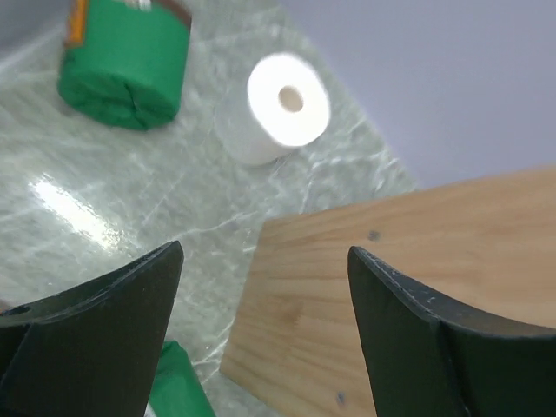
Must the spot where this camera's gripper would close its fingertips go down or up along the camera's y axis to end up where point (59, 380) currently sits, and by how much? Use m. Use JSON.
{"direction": "down", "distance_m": 0.017}

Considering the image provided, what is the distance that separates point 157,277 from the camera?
12.1 centimetres

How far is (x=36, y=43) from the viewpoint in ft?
1.177

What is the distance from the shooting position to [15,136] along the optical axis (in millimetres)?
336

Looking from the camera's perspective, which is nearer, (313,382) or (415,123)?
(313,382)

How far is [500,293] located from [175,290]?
0.581 ft

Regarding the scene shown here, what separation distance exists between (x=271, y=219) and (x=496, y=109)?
0.361 meters

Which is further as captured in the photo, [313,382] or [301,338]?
[301,338]

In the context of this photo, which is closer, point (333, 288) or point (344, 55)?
point (333, 288)

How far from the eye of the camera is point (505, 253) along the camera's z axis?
19.8cm

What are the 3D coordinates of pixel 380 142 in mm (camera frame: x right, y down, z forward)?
(192, -127, 626)

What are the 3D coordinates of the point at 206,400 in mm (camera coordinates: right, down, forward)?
(-68, 182, 323)

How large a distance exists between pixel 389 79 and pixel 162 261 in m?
0.530

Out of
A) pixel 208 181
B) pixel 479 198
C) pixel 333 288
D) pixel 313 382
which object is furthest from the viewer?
pixel 208 181

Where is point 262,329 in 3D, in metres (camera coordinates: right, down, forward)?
(-0.016, 0.131, 0.373)

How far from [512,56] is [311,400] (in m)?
0.466

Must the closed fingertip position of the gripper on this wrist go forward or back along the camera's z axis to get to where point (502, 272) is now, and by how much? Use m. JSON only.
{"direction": "forward", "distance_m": 0.045}

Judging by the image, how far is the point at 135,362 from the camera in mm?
103

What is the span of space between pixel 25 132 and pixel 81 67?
0.109 m

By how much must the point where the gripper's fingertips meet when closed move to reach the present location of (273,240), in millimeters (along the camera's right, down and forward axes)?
(1, 20, 284)

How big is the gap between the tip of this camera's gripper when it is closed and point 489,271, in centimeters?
14.3

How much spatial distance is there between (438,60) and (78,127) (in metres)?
0.476

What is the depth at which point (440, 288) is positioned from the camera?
22.2 cm

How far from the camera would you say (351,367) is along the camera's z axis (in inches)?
10.04

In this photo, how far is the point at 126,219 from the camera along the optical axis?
0.382 meters

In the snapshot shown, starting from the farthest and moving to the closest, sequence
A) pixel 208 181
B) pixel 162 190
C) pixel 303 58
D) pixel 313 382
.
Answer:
pixel 303 58, pixel 208 181, pixel 162 190, pixel 313 382

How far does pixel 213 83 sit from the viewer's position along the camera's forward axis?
459 mm
